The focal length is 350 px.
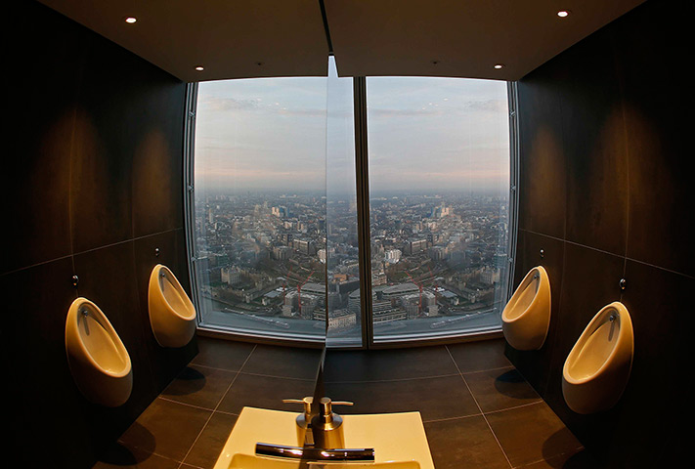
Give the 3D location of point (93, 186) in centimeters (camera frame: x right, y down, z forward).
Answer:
(-17, -3, 23)

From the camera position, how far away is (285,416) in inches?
24.5

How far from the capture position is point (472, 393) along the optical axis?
7.16 feet

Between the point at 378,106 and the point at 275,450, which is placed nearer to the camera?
the point at 275,450

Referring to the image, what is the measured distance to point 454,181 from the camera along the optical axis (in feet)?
10.1

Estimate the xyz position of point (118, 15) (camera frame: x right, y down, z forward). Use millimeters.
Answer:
(-163, -156, 248)

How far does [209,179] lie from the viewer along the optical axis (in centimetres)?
34

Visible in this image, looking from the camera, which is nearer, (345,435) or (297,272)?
(297,272)

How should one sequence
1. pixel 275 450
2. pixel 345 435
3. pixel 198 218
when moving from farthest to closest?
pixel 345 435
pixel 275 450
pixel 198 218

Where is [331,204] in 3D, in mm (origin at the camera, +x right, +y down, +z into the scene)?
(-87, -166, 1938)

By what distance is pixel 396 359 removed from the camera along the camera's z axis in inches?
110

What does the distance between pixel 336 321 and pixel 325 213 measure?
1844mm

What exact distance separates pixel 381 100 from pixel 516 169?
127 centimetres

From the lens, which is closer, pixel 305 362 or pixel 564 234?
pixel 305 362

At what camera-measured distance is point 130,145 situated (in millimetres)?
276

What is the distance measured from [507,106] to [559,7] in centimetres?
150

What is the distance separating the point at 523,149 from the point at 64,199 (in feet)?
9.82

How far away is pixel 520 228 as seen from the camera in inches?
107

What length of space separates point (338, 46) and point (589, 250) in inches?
68.0

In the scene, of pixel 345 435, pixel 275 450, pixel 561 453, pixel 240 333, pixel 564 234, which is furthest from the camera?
pixel 564 234

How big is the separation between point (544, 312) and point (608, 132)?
111 centimetres

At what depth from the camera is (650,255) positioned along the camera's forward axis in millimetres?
1461

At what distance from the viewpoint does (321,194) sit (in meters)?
1.10
